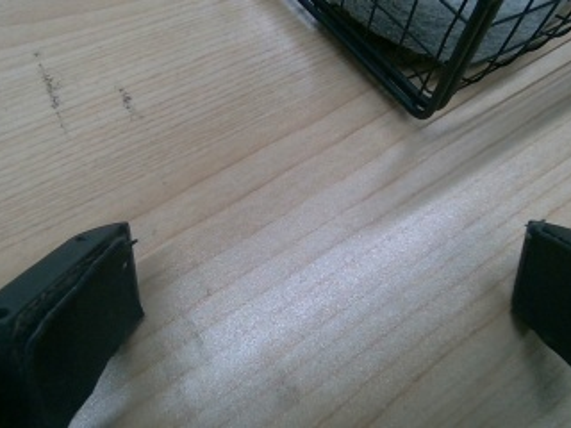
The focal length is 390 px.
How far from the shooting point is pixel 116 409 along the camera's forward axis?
88mm

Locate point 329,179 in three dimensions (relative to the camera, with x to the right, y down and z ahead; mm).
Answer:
(13, -10, 115)

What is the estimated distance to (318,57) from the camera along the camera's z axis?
137 millimetres

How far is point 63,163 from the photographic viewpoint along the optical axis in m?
0.118

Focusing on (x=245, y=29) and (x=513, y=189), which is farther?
(x=245, y=29)

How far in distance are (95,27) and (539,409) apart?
0.598ft

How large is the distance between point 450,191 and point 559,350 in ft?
0.162

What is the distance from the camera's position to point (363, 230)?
0.352 feet

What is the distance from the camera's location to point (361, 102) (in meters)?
0.128

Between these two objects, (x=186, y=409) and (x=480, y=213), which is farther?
(x=480, y=213)

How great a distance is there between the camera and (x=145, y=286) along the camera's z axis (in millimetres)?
101

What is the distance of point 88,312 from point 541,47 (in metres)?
0.163

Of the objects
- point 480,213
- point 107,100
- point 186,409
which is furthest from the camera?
point 107,100

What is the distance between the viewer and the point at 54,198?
0.113 m

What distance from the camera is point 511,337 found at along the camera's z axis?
9.4 centimetres

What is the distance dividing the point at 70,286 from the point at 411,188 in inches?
3.53

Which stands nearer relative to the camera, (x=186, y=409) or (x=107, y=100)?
(x=186, y=409)

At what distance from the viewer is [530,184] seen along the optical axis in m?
0.113

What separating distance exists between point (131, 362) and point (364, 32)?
12.6 cm

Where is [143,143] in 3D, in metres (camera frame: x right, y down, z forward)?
(-0.045, -0.022, 0.121)

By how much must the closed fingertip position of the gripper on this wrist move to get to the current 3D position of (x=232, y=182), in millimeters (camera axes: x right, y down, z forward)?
(-25, -17, 1)

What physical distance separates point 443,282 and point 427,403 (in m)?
0.030

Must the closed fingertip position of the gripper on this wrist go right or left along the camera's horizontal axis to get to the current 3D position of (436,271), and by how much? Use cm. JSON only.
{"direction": "right", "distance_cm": 3.1}

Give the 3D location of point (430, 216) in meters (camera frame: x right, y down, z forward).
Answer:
(0.041, 0.001, 0.109)

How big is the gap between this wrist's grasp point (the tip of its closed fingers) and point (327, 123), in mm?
38

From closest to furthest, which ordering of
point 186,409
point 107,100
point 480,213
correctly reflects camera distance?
point 186,409
point 480,213
point 107,100

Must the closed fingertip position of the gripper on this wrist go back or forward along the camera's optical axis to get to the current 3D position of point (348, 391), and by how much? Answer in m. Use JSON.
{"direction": "back", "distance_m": 0.024}
